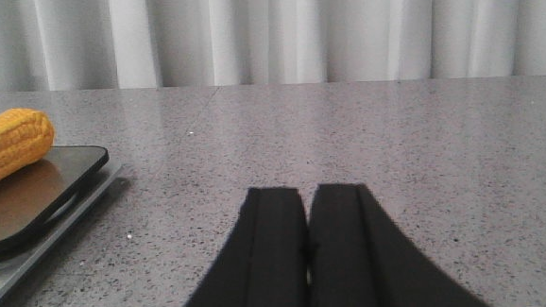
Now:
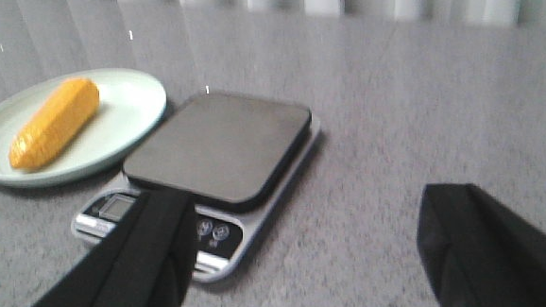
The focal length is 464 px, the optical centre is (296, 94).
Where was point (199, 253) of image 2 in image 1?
out of view
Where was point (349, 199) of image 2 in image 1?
[154, 233]
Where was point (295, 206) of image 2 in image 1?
[82, 252]
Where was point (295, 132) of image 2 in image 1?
[84, 169]
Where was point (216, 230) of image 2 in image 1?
out of view
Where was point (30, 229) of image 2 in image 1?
out of view
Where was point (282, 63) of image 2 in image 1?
[86, 128]
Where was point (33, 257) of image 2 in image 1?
out of view
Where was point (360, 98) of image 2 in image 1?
[175, 146]
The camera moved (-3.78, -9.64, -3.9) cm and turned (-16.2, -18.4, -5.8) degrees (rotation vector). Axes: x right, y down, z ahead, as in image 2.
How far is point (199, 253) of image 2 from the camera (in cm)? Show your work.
Same point in image 1: out of view, so can't triangulate
Estimated depth ≈ 34.0 cm
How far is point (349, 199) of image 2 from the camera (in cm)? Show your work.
Same point in image 1: (154, 233)
Lens distortion: small
Without the rotation = (154, 233) rotated by (16.2, 18.4, 5.8) degrees = (305, 88)
Shift in y = 88 - 199 = -111 px
Pixels from centre = 88 - 94 = -6 px
Depth = (focal length · move down - pixels from centre · move ahead) / shift = (464 · (-9.64) - (-6) · (-3.9)) / (-111) = (-4472.96 - 23.4) / (-111) = -4496.36 / (-111) = 40.5 cm
